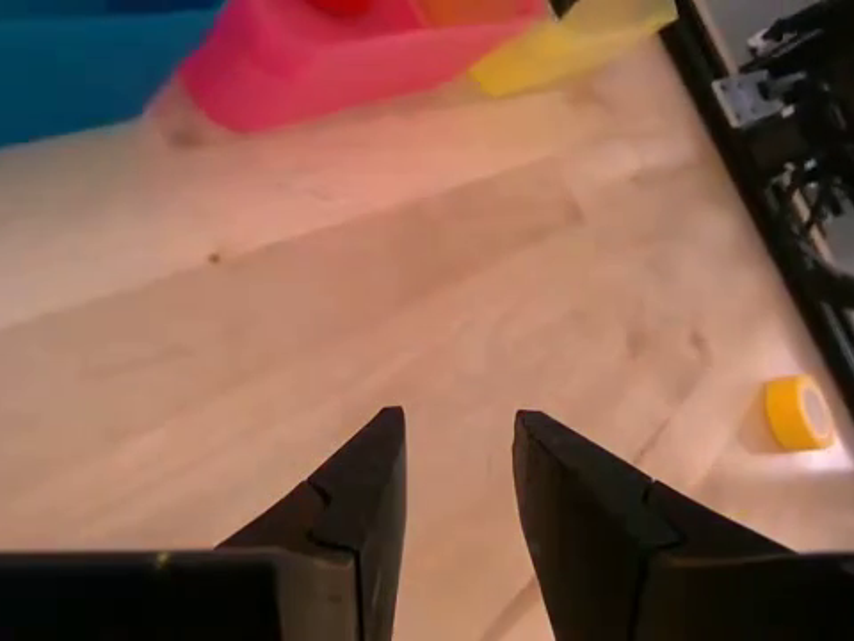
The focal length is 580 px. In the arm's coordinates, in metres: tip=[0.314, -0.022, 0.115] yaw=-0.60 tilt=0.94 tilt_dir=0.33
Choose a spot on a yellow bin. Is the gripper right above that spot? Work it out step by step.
Yellow bin: at (573, 41)
Going straight down, the gripper lands at: (211, 478)
Gap right in the picture ~ 0.172 m
Gap up in the picture ~ 0.264 m
Picture right, in the arm's axes = (cos(yaw), sin(yaw)) = (cos(-0.60), sin(-0.60)) = (0.825, -0.565)
Picture up, in the arm's axes = (-sin(yaw), cos(yaw)) = (0.565, 0.825)
Move = gap right * picture right + gap up * picture up = 0.172 * (0.825, -0.565) + 0.264 * (0.565, 0.825) = (0.291, 0.121) m
Target = tip + move = (0.314, -0.022) + (0.291, 0.121) = (0.605, 0.099) m
Distance to move = sqrt(0.291**2 + 0.121**2) = 0.315 m
Lined up (within 0.02 m)? 0.315 >= 0.02, so no
